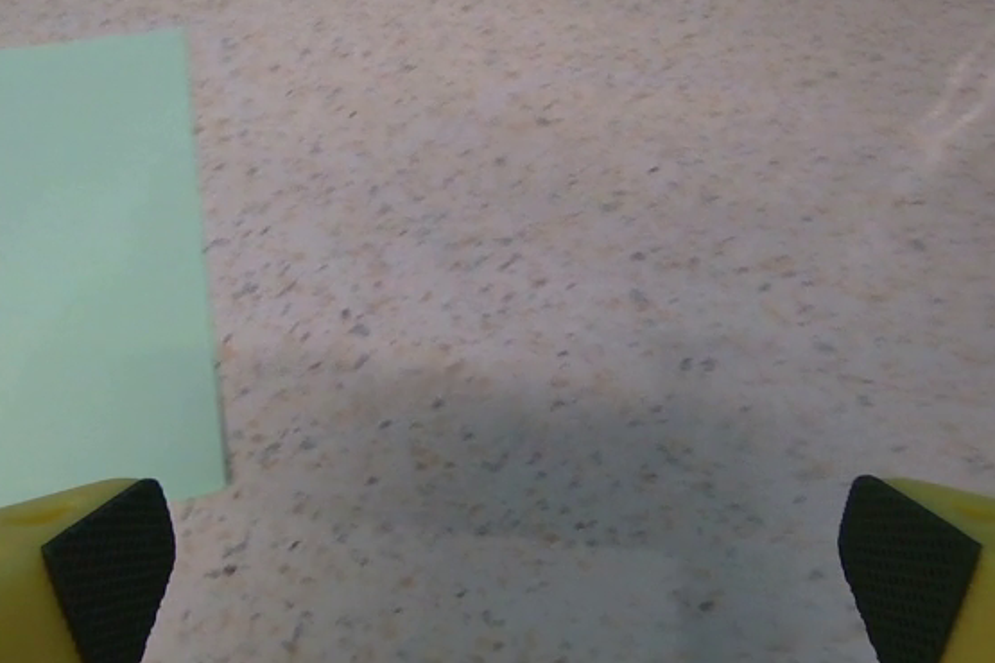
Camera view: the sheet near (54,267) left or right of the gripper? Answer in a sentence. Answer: Aligning the TCP with the sheet near (54,267) requires a shift to the left.
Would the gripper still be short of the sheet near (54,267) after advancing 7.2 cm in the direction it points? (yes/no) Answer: yes
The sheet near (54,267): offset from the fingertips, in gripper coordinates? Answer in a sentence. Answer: The fingertips will meet the sheet near (54,267) after a gripper-frame move of 13.2 cm left, 2.3 cm down and 11.4 cm forward.
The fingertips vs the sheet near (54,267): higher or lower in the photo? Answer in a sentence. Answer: In the photo, the fingertips appear lower than the sheet near (54,267).
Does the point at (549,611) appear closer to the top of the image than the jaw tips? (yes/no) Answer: No.
